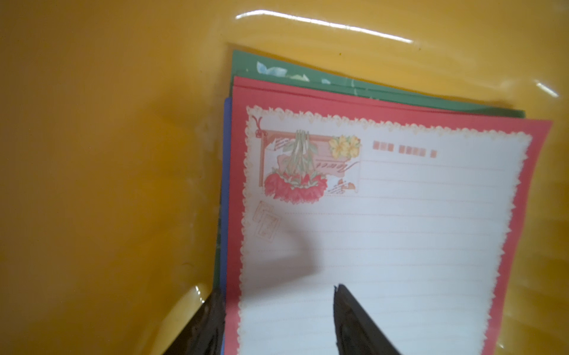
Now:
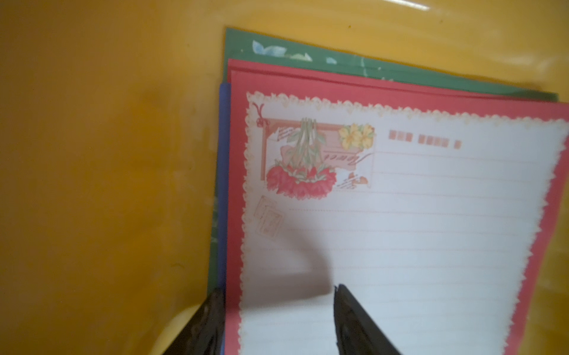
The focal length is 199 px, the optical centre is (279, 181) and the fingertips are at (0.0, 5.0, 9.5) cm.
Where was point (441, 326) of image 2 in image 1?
[428, 322]
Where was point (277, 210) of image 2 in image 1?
[274, 213]
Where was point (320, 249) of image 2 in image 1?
[313, 249]
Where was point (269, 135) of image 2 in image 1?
[267, 145]
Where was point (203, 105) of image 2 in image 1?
[211, 118]
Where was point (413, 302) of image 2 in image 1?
[402, 299]
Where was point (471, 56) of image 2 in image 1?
[447, 79]
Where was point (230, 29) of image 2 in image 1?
[236, 51]
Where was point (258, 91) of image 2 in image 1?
[257, 106]
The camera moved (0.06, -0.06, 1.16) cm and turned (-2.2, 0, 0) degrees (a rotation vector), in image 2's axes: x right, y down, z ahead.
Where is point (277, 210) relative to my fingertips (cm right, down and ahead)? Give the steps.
Match in image 1: (274, 213)
Lens distortion: small
With the camera's turn undone = (274, 213) rotated by (2.2, 0, 0) degrees = (274, 205)
Disparity in y = 205 − 210 = -5 px, too small to triangulate
Estimated depth ≈ 9.1 cm
Right of the camera = (x − centre x) × depth ÷ focal length = (277 − 279) × 9.1 ÷ 199 = -0.1 cm
Down from the camera = (y − centre y) × depth ÷ focal length = (210 − 181) × 9.1 ÷ 199 = 1.3 cm
Offset = (right, down, depth) − fingertips = (-0.1, 1.3, 9.1) − (0.0, 5.0, 9.5) = (-0.1, -3.7, -0.4) cm
Between the fingers? no
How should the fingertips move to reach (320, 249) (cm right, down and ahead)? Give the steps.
Match in image 1: (313, 249)
Lens distortion: small
With the camera's turn undone = (313, 249) rotated by (2.2, 0, 0) degrees = (313, 241)
Disparity in y = 241 − 249 = -8 px, too small to triangulate
Estimated depth ≈ 9.6 cm
Right of the camera ≈ 2.0 cm
Down from the camera ≈ 3.1 cm
Offset = (right, down, depth) − fingertips = (2.0, 3.1, 9.6) − (0.0, 5.0, 9.5) = (2.0, -1.9, 0.1) cm
Between the fingers? maybe
